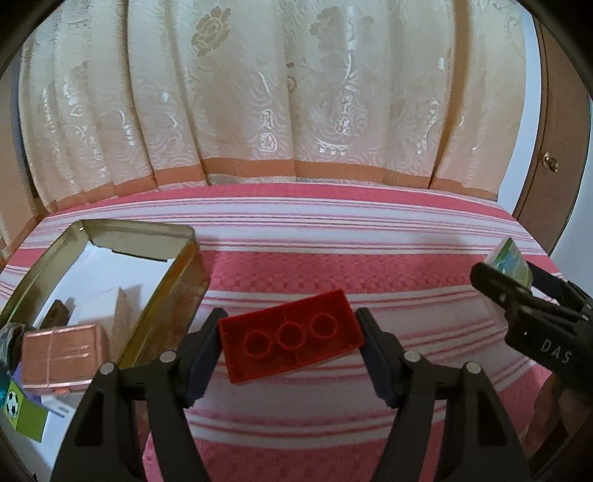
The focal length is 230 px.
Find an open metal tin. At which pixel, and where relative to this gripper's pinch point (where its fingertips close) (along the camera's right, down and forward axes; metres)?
[178,292], offset (-0.076, -0.008, 0.008)

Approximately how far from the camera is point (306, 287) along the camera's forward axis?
191mm

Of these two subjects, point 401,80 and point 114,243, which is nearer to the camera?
point 114,243

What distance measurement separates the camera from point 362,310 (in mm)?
103

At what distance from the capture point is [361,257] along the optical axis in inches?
8.69

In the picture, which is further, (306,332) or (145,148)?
(145,148)

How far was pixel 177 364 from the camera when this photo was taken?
6.9 cm

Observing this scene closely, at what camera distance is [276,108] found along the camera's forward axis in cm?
27.4

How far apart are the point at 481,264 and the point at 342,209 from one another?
0.201 m

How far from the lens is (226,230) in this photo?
25.1cm

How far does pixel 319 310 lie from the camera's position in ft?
0.343

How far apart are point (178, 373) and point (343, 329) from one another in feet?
0.239

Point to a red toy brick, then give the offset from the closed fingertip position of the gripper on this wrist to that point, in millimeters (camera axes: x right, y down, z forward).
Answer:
(289, 340), offset (0, 4, -34)

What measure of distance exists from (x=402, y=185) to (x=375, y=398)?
14.64 inches

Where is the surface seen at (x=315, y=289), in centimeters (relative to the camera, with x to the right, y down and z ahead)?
(2.1, 3.1, 19.0)

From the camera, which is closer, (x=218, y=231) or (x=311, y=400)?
(x=311, y=400)

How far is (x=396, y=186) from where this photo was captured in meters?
0.366

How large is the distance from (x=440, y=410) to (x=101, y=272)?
330 mm

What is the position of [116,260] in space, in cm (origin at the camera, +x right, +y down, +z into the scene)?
(-19.3, 0.7, 19.8)

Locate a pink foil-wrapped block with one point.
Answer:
(61,353)
